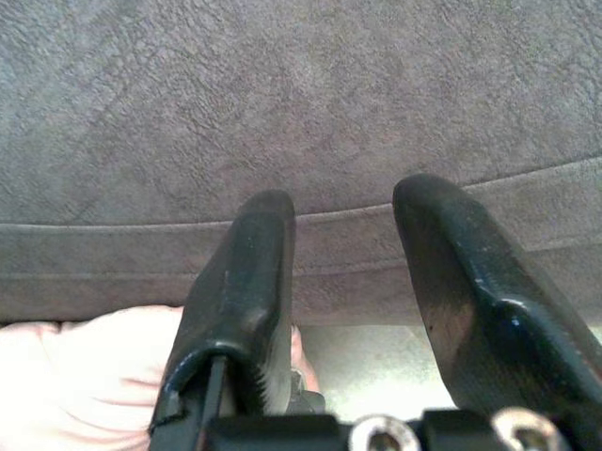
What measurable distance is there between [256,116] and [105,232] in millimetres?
93

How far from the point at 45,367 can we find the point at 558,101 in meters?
0.309

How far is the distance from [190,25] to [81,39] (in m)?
0.048

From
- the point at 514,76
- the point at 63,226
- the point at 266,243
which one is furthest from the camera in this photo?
the point at 63,226

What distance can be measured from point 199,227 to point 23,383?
0.560ft

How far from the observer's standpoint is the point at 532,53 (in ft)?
0.498

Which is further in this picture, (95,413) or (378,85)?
(95,413)

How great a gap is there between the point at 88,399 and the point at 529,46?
28.8 cm

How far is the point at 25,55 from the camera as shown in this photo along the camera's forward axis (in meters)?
0.164

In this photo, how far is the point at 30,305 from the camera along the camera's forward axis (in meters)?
0.235

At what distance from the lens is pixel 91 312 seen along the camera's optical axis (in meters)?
0.237

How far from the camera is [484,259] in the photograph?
63mm

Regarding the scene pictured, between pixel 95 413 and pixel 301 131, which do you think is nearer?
pixel 301 131

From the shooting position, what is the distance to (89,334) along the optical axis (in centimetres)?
23.1

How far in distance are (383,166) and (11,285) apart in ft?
0.708

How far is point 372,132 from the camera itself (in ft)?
0.506

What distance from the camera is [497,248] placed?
0.065m

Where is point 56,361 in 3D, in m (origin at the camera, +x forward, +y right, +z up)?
(0.235, -0.153, -0.088)

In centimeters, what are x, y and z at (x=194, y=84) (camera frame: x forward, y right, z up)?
(15.6, -4.5, 5.6)

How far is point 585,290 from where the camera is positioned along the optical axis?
19.9 centimetres

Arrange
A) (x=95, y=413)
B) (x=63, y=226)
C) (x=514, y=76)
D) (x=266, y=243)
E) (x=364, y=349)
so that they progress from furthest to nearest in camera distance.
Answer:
(x=364, y=349), (x=95, y=413), (x=63, y=226), (x=514, y=76), (x=266, y=243)

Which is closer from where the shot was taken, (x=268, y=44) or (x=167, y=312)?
(x=268, y=44)

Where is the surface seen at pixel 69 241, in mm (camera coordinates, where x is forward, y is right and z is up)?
(186, -115, -11)
